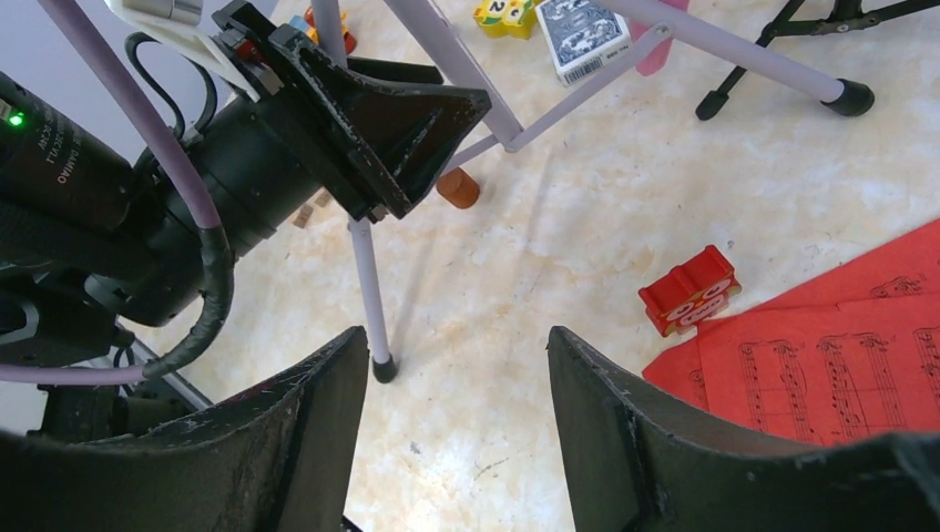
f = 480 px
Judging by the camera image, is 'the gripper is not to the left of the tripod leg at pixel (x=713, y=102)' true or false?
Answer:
false
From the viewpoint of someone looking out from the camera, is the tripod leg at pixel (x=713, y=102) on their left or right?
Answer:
right
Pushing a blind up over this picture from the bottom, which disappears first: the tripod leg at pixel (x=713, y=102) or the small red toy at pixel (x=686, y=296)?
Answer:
the small red toy
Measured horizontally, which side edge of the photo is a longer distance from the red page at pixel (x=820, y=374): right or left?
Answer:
left
